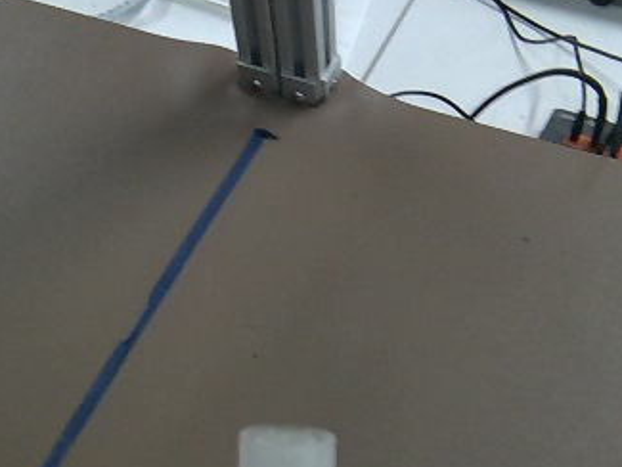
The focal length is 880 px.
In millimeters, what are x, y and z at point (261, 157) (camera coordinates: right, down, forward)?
(-34, -50, 594)

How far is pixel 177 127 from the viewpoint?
61.6cm

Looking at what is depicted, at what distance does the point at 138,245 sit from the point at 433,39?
0.365 metres

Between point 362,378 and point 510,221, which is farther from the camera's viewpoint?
point 510,221

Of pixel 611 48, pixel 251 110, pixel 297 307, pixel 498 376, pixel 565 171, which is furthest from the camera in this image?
pixel 611 48

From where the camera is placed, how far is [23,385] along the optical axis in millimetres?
504

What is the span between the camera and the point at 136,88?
0.641m

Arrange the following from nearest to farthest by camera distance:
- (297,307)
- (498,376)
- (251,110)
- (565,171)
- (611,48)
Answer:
(498,376) → (297,307) → (565,171) → (251,110) → (611,48)

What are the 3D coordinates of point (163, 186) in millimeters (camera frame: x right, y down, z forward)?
(-98, -31, 585)

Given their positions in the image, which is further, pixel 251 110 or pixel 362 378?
pixel 251 110

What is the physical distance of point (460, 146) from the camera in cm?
58.9

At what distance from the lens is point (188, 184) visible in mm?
585

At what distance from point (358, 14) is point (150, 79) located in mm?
253

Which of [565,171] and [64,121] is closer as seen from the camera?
[565,171]

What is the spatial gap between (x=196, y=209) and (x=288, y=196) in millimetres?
60

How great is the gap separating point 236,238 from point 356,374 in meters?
0.121

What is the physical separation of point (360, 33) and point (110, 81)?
257mm

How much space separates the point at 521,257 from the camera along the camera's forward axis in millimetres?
537

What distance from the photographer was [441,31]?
2.627 feet

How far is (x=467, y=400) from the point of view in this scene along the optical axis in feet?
1.594

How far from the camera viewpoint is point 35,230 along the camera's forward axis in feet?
1.873

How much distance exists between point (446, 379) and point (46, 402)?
0.227 meters

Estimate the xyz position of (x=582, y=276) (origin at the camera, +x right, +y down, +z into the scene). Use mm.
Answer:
(154, 25, 527)
